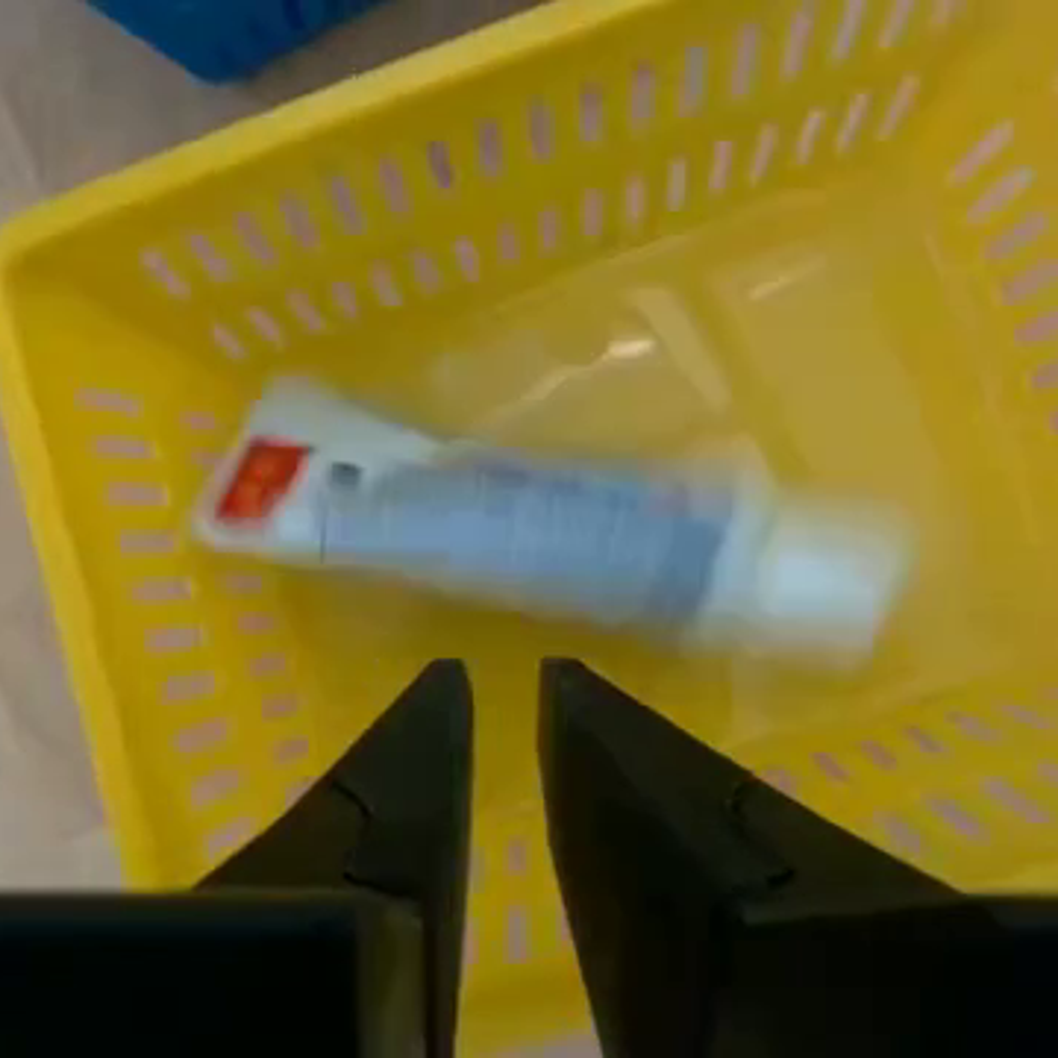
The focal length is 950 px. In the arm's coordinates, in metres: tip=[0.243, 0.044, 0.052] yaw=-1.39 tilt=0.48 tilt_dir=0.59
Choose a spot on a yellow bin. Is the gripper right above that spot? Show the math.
Yellow bin: at (903, 248)
Where the gripper would land: (532, 669)
Offset right in the picture ≈ 0.060 m
Offset up in the picture ≈ 0.068 m
Picture right, in the arm's axes = (cos(yaw), sin(yaw)) = (cos(-1.39), sin(-1.39)) = (0.180, -0.984)
Picture up, in the arm's axes = (-sin(yaw), cos(yaw)) = (0.984, 0.180)
Move = offset right × picture right + offset up × picture up = 0.060 × (0.180, -0.984) + 0.068 × (0.984, 0.180) = (0.078, -0.047) m
Target = tip + move = (0.243, 0.044) + (0.078, -0.047) = (0.321, -0.003) m
Length of the move = √(0.078² + (-0.047)²) = 0.091 m
Lined up (within 0.02 m)? 0.091 ≥ 0.02, so no
